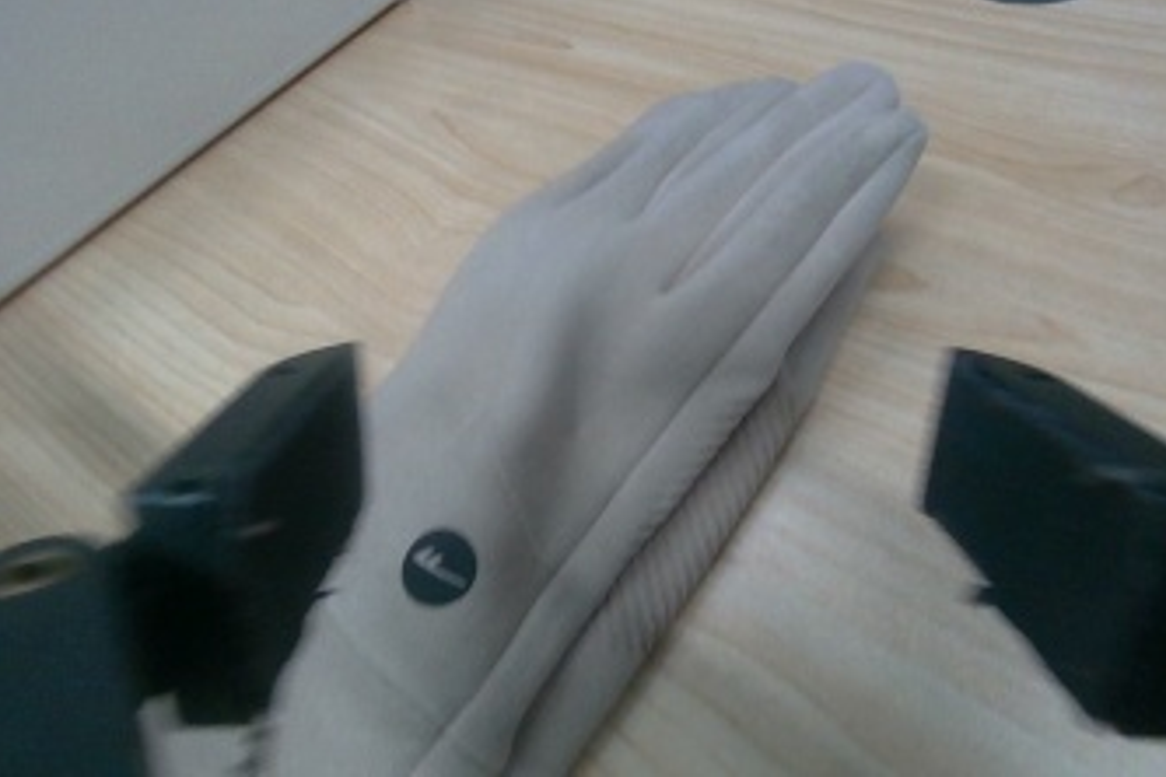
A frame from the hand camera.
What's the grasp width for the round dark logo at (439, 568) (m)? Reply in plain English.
The round dark logo at (439, 568): about 0.014 metres.
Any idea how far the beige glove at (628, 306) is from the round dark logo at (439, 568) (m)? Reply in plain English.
approx 0.069 metres
